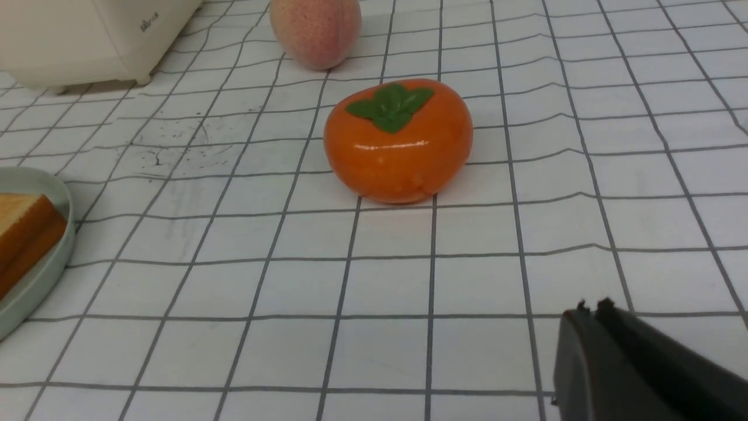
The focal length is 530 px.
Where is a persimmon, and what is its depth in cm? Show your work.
Location: (398, 127)
Edge pixels: (327, 157), (472, 128)
Apparent size = sqrt((472 - 327)^2 + (157 - 128)^2) = 148 px
True size: about 8.4 cm
Distance from the camera = focal length * true size / apparent size = 530 * 8.4 / 148 = 30.1 cm
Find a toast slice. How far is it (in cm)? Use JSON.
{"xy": [32, 223], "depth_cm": 32.2}
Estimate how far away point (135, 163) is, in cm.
39.7
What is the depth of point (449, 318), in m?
0.26
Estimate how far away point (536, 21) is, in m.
0.46
